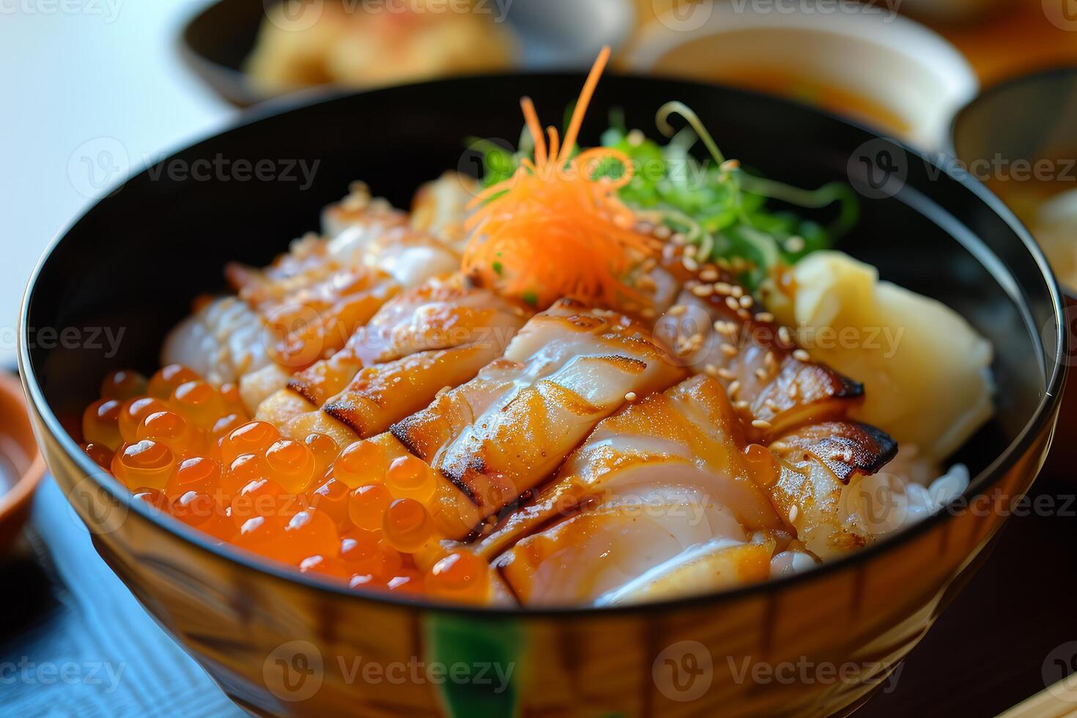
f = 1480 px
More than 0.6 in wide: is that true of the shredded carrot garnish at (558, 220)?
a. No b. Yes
b
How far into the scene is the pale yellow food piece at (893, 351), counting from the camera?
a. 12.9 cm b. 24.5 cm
b
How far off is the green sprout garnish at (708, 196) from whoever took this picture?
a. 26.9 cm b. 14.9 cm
a
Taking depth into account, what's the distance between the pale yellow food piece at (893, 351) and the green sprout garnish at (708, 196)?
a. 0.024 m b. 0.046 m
b
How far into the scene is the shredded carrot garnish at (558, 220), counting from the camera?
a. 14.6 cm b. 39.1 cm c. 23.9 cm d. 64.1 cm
c
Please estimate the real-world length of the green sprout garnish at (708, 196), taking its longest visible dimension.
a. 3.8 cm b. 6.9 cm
b
